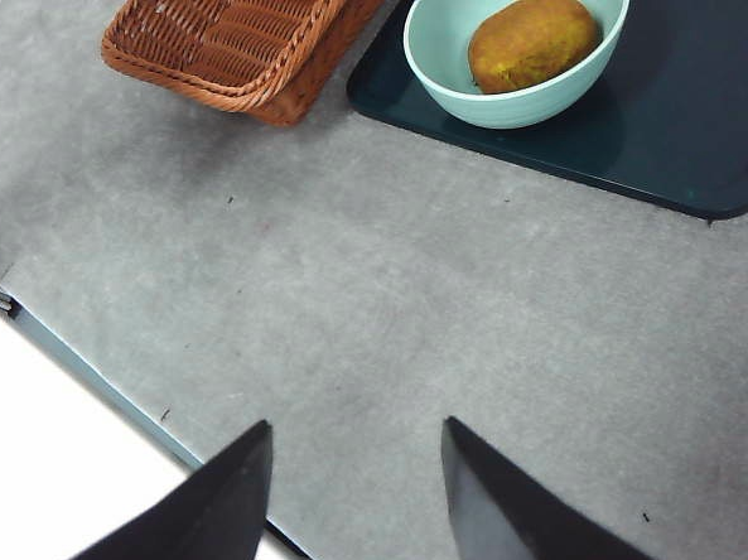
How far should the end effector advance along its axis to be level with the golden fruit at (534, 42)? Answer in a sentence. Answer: In the pointing direction, the distance still to close between the jaws and the golden fruit at (534, 42) is 9.3 inches.
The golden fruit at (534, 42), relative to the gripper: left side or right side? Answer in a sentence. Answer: For alignment with the golden fruit at (534, 42), the direction of travel is right.
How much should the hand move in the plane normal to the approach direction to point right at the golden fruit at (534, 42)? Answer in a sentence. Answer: The sideways and vertical offset from the gripper's axis to the golden fruit at (534, 42) is 3.8 inches right and 3.6 inches up.
